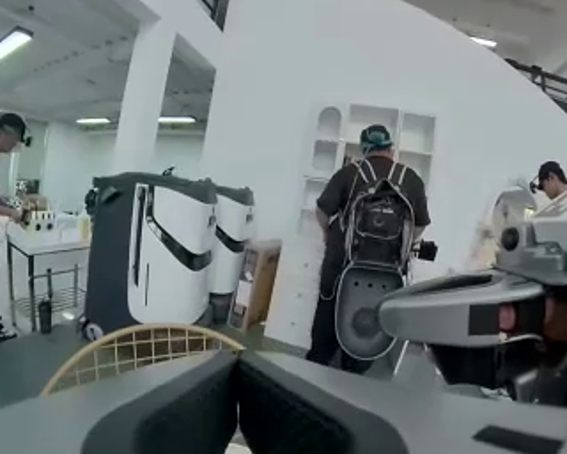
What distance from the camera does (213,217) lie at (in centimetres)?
156.6

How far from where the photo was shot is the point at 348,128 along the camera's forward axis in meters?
2.119

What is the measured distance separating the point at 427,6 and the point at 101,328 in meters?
3.768

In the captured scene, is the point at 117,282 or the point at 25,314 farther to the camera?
the point at 25,314

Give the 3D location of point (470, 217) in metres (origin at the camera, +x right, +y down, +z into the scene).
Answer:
(1.537, -0.070, 2.048)

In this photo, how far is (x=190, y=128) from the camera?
14.510 feet

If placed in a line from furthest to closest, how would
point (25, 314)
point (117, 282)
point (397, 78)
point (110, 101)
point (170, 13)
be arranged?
point (110, 101), point (397, 78), point (170, 13), point (25, 314), point (117, 282)

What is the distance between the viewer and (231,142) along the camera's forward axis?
2.492m

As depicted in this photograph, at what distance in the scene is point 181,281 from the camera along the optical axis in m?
1.339

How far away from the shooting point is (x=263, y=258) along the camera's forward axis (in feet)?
6.279

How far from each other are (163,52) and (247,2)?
4.406ft

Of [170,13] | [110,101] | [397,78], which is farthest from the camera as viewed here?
[110,101]

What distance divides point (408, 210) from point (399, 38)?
1.765m

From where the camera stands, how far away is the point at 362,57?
2.142 m

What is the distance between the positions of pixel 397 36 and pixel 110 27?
279.5cm

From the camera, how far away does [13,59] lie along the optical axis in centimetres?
217.6

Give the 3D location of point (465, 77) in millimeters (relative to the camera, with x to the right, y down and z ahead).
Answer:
(1624, -1262, 1994)

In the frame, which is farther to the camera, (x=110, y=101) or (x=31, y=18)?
(x=110, y=101)

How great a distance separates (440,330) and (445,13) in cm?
319.5

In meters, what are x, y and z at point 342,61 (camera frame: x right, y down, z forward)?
(0.572, -1.463, 2.178)

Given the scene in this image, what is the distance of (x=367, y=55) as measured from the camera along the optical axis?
2.130 m

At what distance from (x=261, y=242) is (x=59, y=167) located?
5.102 m

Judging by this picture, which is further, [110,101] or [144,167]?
[110,101]
